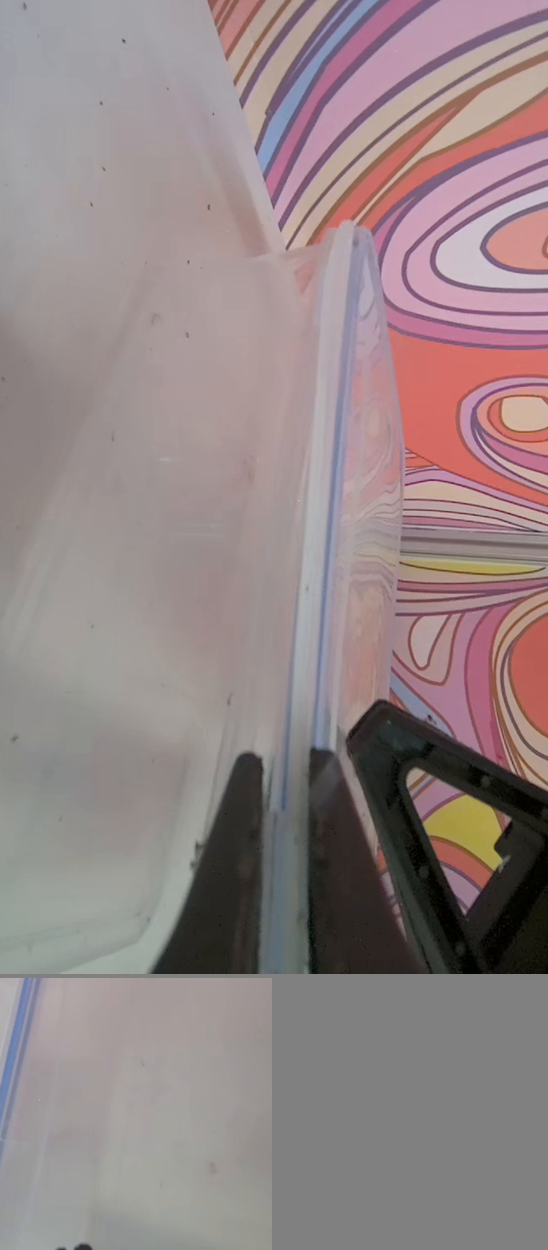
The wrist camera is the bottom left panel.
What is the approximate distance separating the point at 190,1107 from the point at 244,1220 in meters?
0.053

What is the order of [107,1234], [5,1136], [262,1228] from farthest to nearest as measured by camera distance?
1. [5,1136]
2. [107,1234]
3. [262,1228]

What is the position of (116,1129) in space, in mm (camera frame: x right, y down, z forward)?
(-12, 7, 200)

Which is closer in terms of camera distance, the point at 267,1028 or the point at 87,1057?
the point at 267,1028

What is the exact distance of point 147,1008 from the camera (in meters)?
0.202

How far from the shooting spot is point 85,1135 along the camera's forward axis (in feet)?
0.676

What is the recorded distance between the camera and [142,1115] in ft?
0.645

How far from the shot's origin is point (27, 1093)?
0.222 metres

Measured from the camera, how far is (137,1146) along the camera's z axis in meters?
0.196

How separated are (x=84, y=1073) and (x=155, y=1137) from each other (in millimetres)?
56

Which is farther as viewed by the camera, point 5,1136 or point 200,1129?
point 5,1136

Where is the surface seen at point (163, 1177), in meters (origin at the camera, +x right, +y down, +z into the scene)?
(0.012, 0.029, 0.190)

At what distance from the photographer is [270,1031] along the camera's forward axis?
181 millimetres

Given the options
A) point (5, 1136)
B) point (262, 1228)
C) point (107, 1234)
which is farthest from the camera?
point (5, 1136)

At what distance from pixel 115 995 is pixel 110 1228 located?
12.5cm

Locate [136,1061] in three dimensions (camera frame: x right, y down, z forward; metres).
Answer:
(-0.001, -0.028, 0.201)

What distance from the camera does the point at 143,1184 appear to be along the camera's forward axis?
19.3 centimetres

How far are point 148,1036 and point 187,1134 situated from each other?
2.15 inches

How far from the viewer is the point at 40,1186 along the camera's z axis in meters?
0.212

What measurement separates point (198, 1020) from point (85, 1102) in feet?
0.251

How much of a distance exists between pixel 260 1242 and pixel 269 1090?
0.063 metres

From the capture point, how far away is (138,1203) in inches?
7.60
